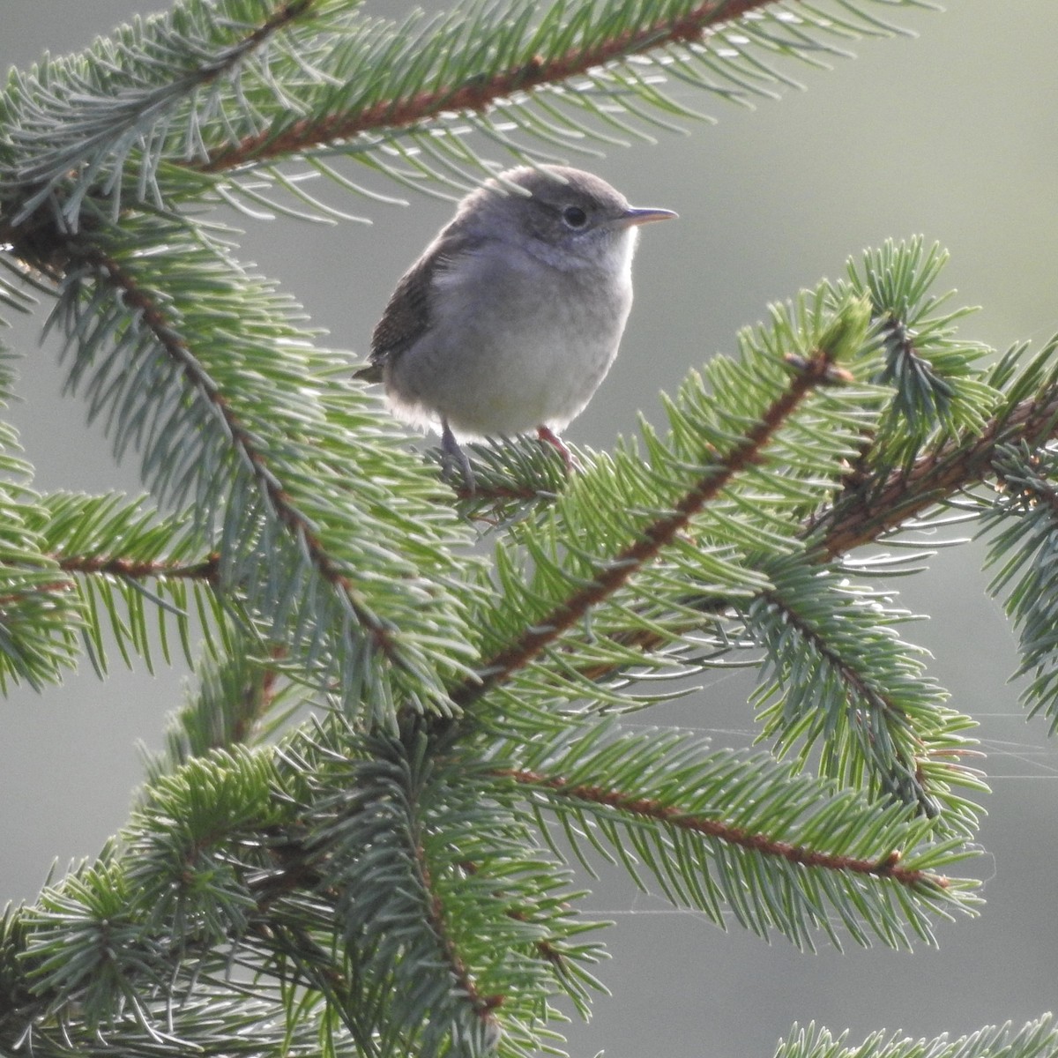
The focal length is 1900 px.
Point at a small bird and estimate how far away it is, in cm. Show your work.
Position in the image: (512, 308)
Endpoints: (423, 422), (607, 184)
Apparent size = √((607 - 423)² + (422 - 184)²) = 301 px
True size ≈ 6.6 cm
Depth = focal length × true size / apparent size = 1900 × 6.6 / 301 = 41.7 cm
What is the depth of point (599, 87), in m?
0.208
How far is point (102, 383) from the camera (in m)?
0.217
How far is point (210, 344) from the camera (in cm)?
21.5
